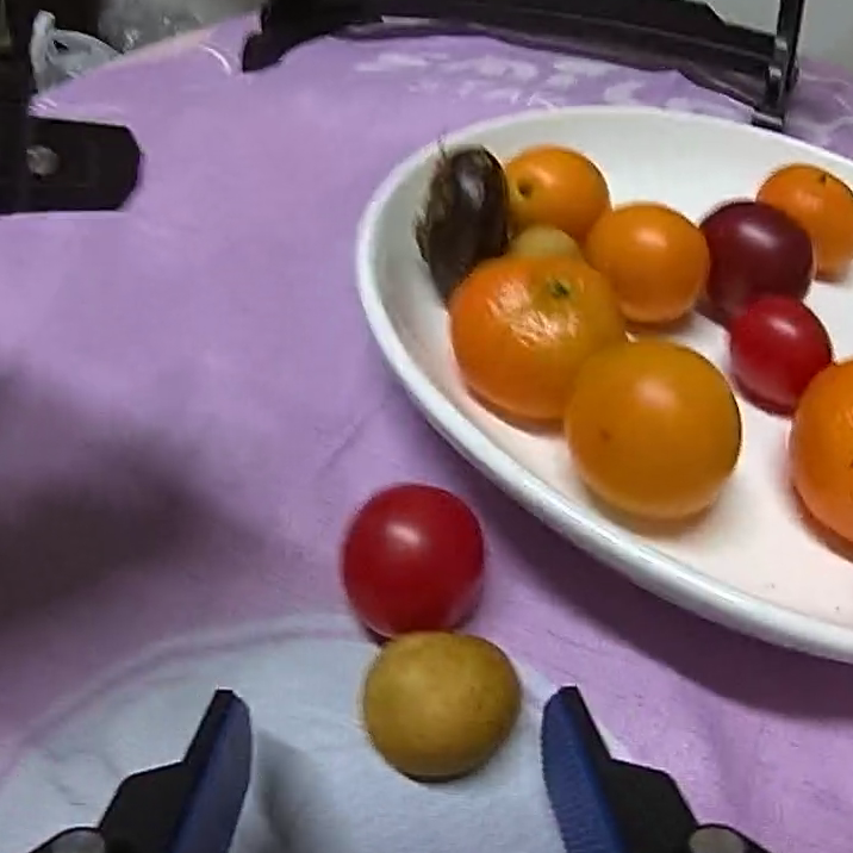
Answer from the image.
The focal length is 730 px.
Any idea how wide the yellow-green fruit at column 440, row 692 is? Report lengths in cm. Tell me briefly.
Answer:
Best guess: 2.7 cm.
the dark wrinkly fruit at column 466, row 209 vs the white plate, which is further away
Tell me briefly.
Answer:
That's the dark wrinkly fruit.
